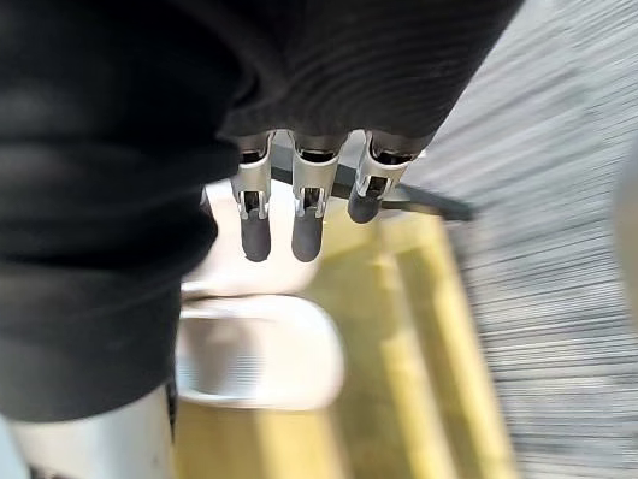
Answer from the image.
<question>Is the point at column 594, row 424 farther from the camera than the point at column 403, row 362?</question>
<answer>yes</answer>
<question>Is the point at column 568, row 354 farther from the camera than the point at column 179, row 54?</question>
<answer>yes</answer>
<question>Is the point at column 441, row 338 farther from the camera than the point at column 288, row 123?</question>
<answer>yes</answer>
<question>Please compute the straight-line distance between the point at column 568, row 354 and the point at column 458, row 48.</question>
<answer>About 58.0 cm.</answer>
<question>Tell me how far into the scene the point at column 458, row 48 sits, measured from the camera.</question>
<answer>Somewhere near 6.0 cm.</answer>
